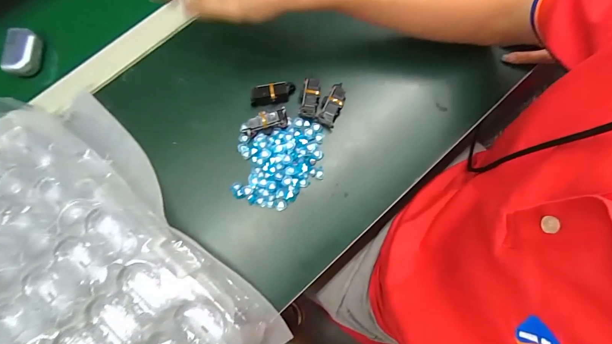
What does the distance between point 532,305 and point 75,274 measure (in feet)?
1.277

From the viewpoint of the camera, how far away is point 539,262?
0.647ft

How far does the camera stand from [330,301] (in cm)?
48.6

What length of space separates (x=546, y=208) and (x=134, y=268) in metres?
0.353

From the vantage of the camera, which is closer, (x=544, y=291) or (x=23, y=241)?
(x=544, y=291)

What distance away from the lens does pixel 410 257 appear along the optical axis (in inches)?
14.69

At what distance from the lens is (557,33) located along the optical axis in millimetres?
259

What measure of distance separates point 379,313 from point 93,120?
1.487 feet

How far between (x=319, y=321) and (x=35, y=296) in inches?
21.54

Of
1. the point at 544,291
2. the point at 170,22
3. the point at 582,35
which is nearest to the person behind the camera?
the point at 544,291

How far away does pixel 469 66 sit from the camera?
0.399 metres

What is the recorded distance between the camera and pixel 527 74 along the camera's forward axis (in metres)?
0.383

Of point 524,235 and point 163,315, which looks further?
point 163,315

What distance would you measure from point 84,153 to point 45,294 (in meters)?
0.143

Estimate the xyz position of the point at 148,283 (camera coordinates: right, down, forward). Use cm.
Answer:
(-15.5, 10.9, 29.7)

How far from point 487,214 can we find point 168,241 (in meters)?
0.314

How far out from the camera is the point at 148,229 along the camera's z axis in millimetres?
308

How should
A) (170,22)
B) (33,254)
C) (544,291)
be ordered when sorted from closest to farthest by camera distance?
(544,291) → (33,254) → (170,22)

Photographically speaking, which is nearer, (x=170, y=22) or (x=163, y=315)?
(x=163, y=315)

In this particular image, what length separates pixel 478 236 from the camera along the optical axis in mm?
281

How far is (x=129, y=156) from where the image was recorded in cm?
35.7

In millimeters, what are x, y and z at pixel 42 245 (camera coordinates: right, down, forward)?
(-264, 74, 306)

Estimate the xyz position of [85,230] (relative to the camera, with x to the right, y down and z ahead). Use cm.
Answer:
(-22.4, 6.0, 30.9)
